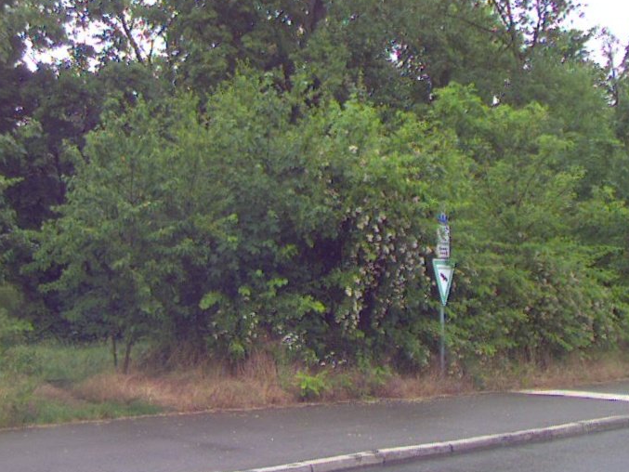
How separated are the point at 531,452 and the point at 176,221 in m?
6.16

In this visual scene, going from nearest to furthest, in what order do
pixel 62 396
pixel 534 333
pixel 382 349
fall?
pixel 62 396, pixel 382 349, pixel 534 333

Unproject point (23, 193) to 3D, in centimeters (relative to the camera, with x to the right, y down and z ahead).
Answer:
(-902, -131, 2750)

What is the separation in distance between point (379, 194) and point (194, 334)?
3.72 meters

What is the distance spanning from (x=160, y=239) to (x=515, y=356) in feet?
24.7

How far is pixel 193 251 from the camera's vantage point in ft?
43.6

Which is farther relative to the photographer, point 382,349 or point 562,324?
point 562,324

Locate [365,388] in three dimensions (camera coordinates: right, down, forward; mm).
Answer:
(738, 2229, 14191)

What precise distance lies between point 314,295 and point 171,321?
243 cm

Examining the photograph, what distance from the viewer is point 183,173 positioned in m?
13.3

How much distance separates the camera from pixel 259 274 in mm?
13845

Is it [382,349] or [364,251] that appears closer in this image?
[364,251]

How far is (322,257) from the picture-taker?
14.8 m

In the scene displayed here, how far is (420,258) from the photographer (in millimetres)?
16149

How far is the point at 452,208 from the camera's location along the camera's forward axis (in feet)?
55.4

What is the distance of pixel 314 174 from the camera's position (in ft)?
46.7

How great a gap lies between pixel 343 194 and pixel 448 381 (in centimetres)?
382

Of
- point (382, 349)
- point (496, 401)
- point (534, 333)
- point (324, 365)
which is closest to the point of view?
point (496, 401)

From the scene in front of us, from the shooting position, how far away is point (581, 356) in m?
19.6

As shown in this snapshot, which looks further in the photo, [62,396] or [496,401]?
[496,401]

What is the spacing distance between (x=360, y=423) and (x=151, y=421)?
10.3ft

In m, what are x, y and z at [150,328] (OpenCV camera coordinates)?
(-2.43, 1.33, 13.47)

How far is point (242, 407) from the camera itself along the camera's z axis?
1173 centimetres
